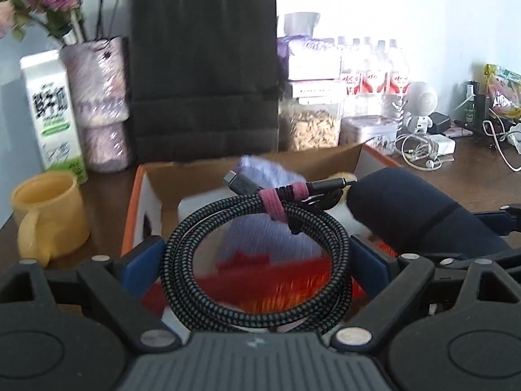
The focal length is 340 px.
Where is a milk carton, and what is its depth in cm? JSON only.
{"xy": [43, 69], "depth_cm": 45.0}
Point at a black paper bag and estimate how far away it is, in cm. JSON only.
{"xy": [203, 43], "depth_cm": 53.6}
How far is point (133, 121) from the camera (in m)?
0.56
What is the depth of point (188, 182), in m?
0.45
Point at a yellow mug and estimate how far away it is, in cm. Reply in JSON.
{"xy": [48, 209], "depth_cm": 32.6}
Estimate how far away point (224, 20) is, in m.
0.53
